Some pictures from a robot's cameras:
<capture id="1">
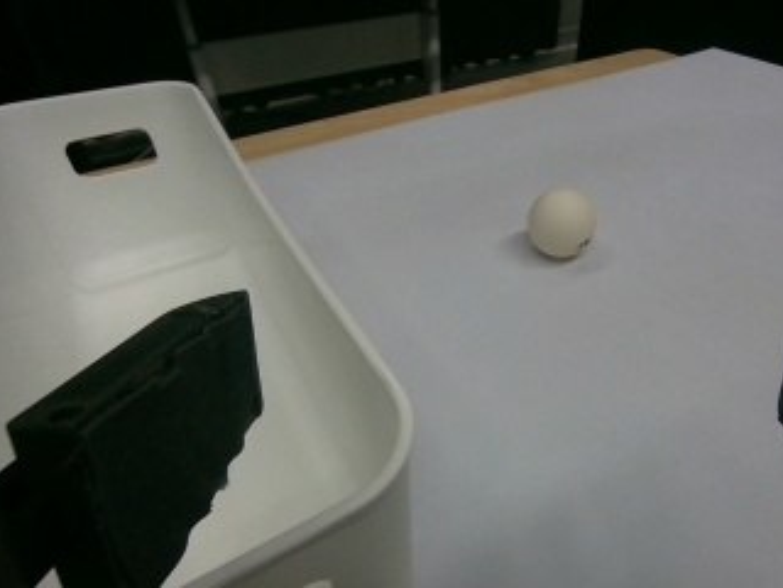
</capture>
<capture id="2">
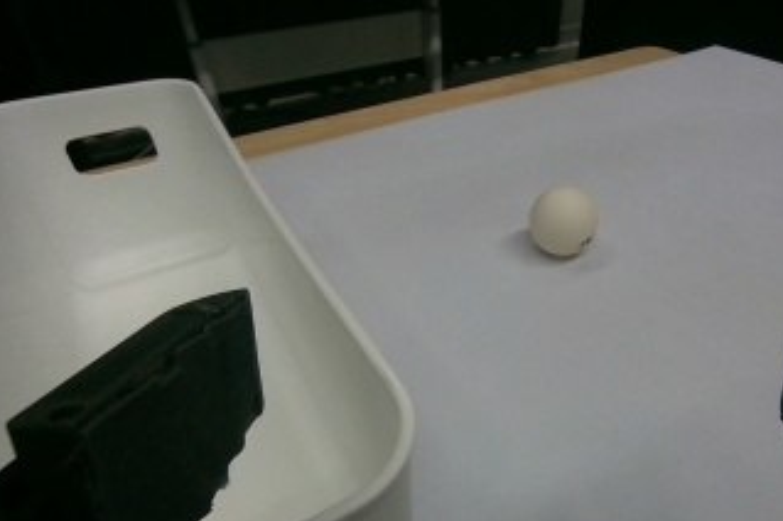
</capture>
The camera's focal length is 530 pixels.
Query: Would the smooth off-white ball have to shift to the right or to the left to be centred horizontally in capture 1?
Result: left
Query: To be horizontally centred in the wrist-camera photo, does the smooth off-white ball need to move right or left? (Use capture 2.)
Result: left
